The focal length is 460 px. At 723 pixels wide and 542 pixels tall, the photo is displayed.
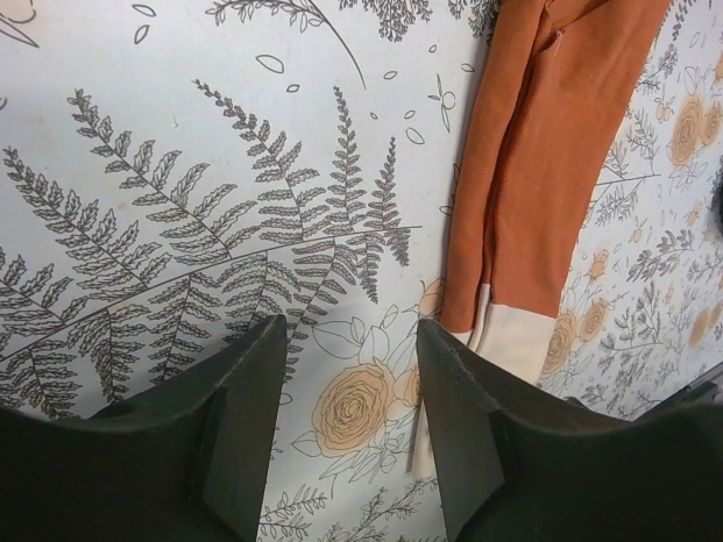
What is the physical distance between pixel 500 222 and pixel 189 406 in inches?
5.90

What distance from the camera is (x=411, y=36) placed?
154 millimetres

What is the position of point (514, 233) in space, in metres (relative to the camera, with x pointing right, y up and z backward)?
(0.066, 0.016, -0.199)

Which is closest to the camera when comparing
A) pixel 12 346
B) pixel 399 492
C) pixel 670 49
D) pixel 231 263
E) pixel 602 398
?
pixel 12 346

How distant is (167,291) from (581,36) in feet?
0.624

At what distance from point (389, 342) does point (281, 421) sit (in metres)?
0.053

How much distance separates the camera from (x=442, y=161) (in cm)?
17.8

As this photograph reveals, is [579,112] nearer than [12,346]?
No

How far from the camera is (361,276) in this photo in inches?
6.62

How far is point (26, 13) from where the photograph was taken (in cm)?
9.5

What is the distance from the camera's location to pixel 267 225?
0.140 m

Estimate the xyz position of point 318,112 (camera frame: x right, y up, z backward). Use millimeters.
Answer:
(-13, 49, -141)

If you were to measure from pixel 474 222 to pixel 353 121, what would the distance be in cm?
6.8

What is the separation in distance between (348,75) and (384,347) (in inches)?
4.03

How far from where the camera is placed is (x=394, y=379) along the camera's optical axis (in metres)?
0.193

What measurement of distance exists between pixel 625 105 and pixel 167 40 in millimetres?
201

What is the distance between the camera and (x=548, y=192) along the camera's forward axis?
8.01 inches

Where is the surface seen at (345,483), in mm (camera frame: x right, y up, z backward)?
(-7, -90, -192)

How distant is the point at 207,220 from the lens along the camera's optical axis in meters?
0.129

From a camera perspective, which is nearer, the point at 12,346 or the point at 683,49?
the point at 12,346

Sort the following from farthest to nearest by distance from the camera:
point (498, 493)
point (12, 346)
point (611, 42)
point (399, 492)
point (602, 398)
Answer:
point (602, 398) → point (399, 492) → point (611, 42) → point (12, 346) → point (498, 493)

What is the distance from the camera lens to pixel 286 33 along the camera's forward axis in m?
0.129

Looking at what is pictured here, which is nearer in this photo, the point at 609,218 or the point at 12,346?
the point at 12,346
